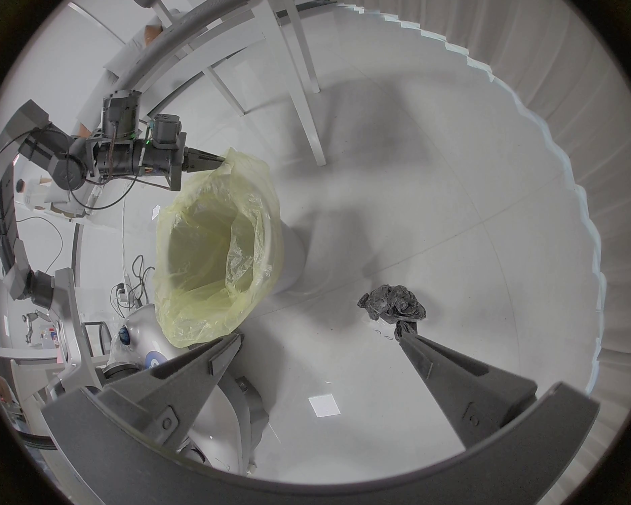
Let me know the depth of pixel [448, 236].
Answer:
roughly 35.7 cm
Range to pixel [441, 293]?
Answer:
roughly 34.9 cm
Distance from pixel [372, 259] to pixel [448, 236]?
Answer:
roughly 20.1 cm
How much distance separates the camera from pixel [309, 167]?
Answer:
roughly 47.8 cm
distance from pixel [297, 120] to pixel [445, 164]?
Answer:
roughly 49.8 cm
